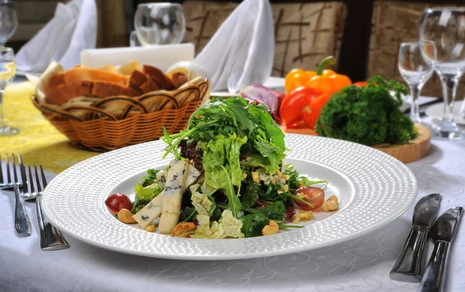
the salad greens pile at [231, 171] vs the spot at [155, 150] nearer camera: The salad greens pile at [231, 171]
est. distance the salad greens pile at [231, 171] to the spot at [295, 119]: 327 millimeters
the spot at [74, 93] ↔ the wicker bread basket at [125, 116] distance: 74 millimeters
